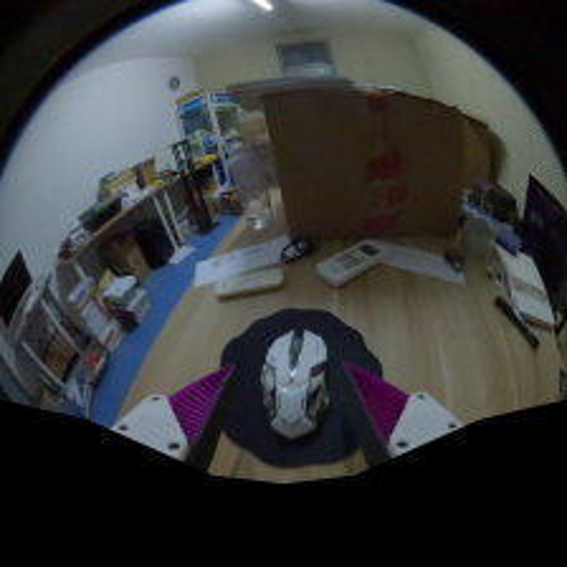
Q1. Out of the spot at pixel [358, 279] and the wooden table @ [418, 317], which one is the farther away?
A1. the spot at pixel [358, 279]

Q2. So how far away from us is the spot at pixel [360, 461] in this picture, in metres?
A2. approximately 0.151 m

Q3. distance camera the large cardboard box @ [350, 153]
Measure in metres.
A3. approximately 0.327 m

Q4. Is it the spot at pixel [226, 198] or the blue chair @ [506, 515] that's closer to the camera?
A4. There isn't a blue chair in this view.

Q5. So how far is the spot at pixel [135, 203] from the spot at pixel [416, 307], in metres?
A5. approximately 2.173 m

